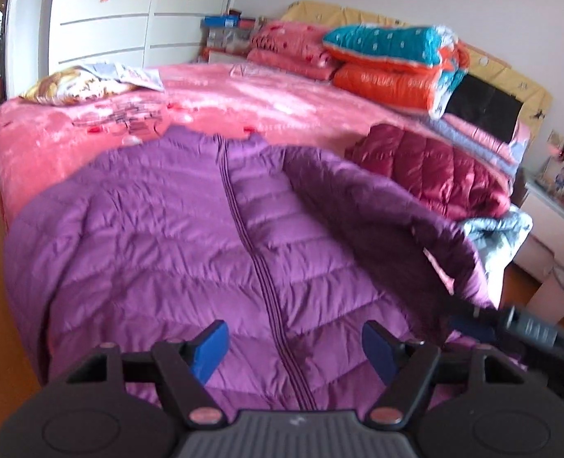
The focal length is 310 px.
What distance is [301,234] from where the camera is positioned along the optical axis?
0.380 m

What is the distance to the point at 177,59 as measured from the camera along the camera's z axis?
2.263m

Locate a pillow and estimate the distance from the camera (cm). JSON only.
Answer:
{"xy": [73, 86], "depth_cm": 62.7}

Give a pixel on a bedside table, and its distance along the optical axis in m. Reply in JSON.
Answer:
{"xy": [553, 221], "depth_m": 1.050}

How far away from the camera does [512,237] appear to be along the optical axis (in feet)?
1.385

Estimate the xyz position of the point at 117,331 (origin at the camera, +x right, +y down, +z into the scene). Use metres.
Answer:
(-0.136, 0.080, 0.216)

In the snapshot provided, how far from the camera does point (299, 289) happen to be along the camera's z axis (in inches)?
12.31

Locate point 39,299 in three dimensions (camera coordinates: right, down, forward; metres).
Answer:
(-0.255, 0.066, 0.242)

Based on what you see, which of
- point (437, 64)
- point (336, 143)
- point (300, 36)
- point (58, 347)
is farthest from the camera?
point (300, 36)

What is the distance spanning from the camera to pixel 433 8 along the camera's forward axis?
1.341 metres

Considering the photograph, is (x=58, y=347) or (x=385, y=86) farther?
(x=385, y=86)

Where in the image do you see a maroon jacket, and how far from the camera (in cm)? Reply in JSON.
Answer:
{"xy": [430, 168], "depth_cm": 46.8}

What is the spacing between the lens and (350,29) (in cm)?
127.0

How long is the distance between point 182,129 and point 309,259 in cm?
32.2

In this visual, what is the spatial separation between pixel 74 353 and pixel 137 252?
0.397 ft

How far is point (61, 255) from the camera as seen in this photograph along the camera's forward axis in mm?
266

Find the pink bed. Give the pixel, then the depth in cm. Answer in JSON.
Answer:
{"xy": [258, 102], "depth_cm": 90.5}

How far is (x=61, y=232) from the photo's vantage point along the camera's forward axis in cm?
27.8

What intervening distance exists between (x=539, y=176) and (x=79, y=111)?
2047 millimetres

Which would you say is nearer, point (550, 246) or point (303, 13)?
point (550, 246)

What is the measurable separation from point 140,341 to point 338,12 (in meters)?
2.196
